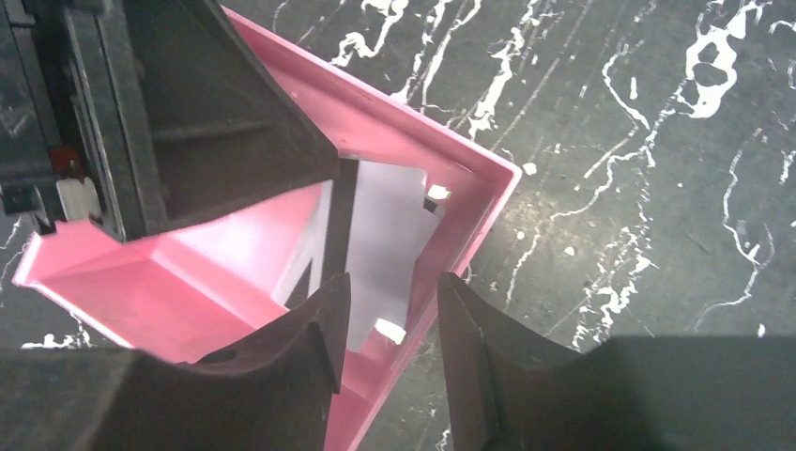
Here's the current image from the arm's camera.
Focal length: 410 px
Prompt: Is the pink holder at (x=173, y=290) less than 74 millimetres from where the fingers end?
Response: No

